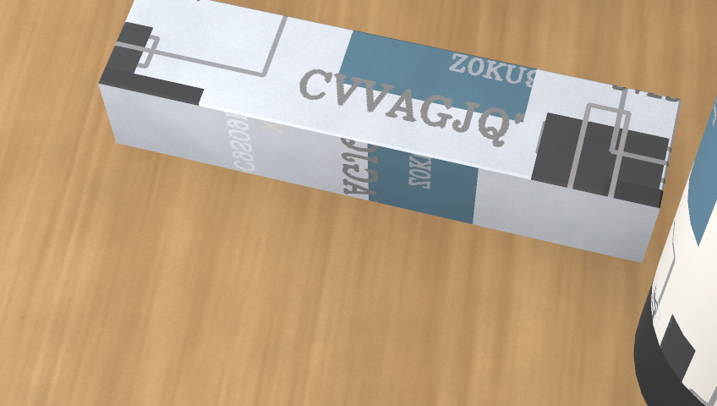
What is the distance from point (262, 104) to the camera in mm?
521

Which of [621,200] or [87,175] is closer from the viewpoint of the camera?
[621,200]

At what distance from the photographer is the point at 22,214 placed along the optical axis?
0.55 metres

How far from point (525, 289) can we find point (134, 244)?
0.15m

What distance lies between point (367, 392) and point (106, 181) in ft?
0.43

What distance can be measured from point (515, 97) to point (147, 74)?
5.26 inches

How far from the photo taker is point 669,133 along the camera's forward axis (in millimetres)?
512

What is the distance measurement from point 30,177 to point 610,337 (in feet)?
0.74

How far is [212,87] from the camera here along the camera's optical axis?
1.722 ft

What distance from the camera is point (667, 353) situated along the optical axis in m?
0.47

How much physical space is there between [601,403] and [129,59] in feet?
0.69

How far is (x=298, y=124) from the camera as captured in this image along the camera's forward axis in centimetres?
51.6

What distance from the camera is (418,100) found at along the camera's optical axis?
0.52 meters

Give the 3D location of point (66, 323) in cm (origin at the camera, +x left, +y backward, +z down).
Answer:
(10.6, -52.5, 4.4)

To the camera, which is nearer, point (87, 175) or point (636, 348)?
point (636, 348)

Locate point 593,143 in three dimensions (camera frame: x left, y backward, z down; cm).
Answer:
(-8.3, -51.0, -2.1)

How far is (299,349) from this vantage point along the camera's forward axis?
0.52 metres

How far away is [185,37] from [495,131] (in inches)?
4.72

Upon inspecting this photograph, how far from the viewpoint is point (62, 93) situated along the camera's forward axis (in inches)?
22.66

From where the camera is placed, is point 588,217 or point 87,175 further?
point 87,175

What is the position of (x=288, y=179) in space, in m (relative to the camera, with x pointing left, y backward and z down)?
(0.026, -0.551, -0.009)
